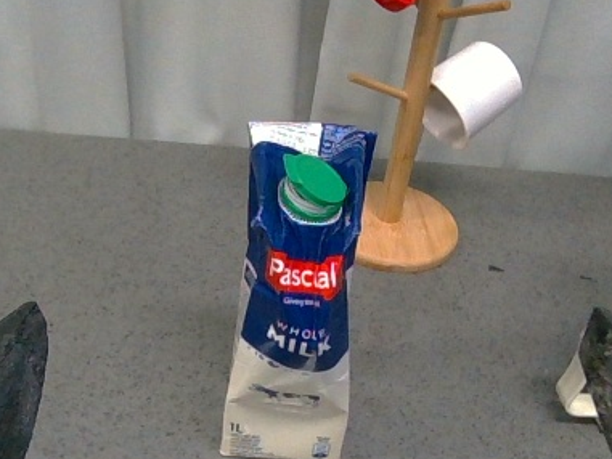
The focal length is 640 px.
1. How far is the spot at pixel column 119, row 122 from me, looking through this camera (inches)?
The spot at pixel column 119, row 122 sits about 28 inches away.
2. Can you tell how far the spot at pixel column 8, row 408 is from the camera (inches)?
Looks like 3 inches.
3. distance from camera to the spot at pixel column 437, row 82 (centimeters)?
About 53 centimeters from the camera.
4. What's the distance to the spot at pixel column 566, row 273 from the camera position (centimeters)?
The spot at pixel column 566, row 273 sits about 59 centimeters away.
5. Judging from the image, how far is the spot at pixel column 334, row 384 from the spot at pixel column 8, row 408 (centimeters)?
My estimate is 27 centimeters.
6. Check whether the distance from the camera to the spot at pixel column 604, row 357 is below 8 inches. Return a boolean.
True
